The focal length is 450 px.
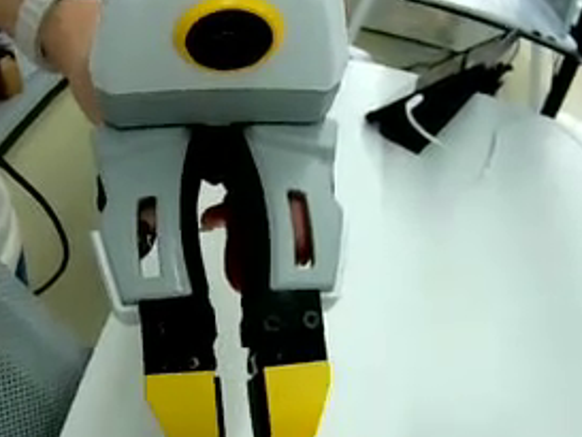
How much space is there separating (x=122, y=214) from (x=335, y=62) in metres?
0.079

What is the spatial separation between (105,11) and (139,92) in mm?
28

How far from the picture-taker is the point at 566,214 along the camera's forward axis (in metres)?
0.433

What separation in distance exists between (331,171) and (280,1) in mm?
65

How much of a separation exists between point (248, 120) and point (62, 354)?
206 mm

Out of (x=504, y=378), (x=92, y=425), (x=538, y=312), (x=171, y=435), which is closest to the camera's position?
(x=171, y=435)

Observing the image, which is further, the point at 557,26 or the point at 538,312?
the point at 557,26

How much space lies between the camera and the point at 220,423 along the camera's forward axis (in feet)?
0.395

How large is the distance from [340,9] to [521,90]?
2.584m

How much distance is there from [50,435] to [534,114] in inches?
27.06

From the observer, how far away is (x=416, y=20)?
116.80 inches

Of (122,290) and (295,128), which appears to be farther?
(295,128)

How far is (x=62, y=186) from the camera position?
146.4cm

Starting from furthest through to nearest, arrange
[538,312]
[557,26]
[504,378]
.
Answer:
[557,26], [538,312], [504,378]

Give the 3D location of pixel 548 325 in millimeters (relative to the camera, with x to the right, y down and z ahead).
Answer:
(217, 79, 326)

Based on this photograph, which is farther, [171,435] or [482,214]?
[482,214]

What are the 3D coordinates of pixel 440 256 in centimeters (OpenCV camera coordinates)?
(12.4, 2.9, 36.0)

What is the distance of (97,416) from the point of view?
0.769ft

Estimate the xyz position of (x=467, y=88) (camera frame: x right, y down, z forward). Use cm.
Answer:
(23.6, -17.8, 55.5)

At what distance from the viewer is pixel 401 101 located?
0.434 meters

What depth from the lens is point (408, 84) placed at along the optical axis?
0.575m

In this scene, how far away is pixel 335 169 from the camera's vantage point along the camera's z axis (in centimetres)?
42.2

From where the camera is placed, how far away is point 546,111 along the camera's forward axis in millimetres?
802
